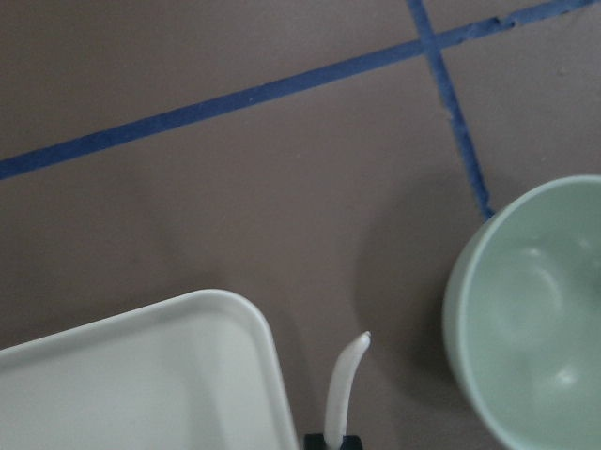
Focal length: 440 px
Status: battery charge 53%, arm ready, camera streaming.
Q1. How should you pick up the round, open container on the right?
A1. Grip its rim and keep it level

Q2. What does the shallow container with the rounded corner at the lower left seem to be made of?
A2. Probably smooth plastic

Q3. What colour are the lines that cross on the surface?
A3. Blue

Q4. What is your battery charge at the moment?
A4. 53%

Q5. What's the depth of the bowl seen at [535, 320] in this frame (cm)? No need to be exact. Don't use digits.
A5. twenty-five centimetres

